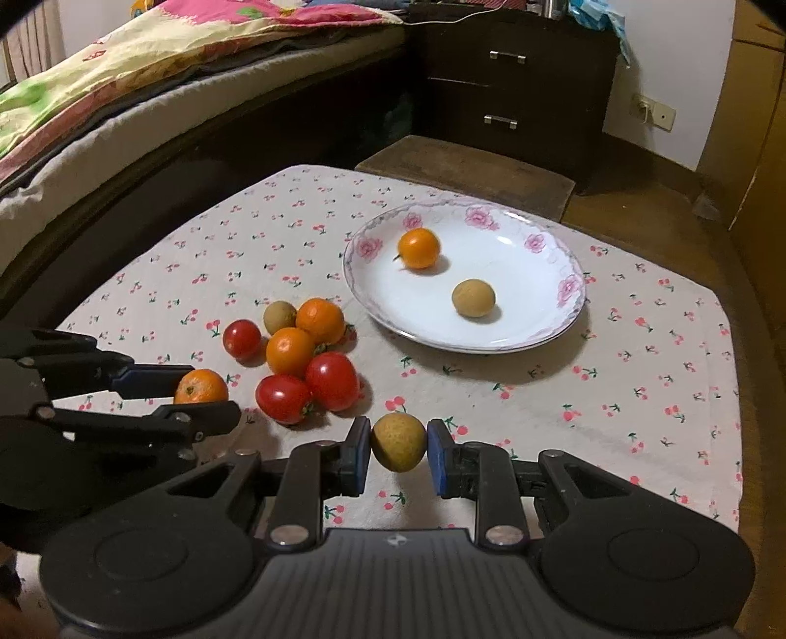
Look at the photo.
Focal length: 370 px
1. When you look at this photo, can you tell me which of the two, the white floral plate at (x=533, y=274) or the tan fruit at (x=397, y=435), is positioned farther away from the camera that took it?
It would be the white floral plate.
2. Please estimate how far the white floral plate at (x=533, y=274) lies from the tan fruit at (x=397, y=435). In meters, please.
They're about 0.216 m apart.
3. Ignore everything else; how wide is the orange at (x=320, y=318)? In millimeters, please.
I'd put it at 34 mm.
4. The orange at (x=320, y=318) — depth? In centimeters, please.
I'd say 23.6 cm.
